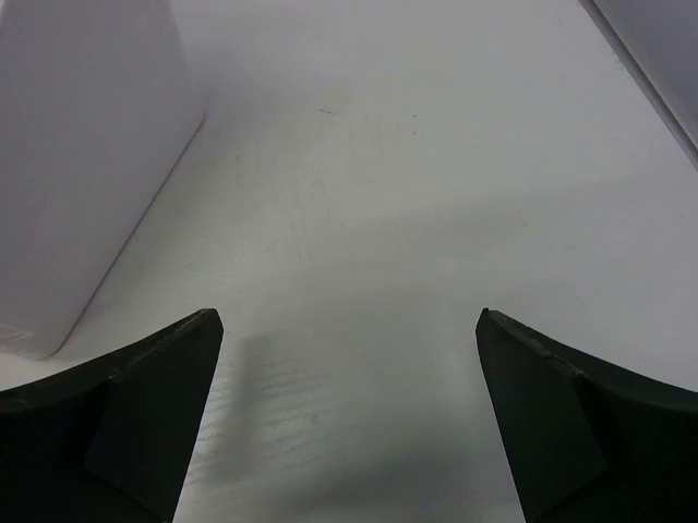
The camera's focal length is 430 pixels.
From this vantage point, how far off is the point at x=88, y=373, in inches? approx. 3.5 inches
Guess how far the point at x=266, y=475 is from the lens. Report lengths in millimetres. approx. 158 millimetres
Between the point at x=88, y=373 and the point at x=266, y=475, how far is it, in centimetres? approx. 9.2 centimetres
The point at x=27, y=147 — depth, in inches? approx. 4.8 inches
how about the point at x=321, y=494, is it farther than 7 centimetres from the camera yep
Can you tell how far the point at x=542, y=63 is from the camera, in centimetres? approx. 25.1 centimetres
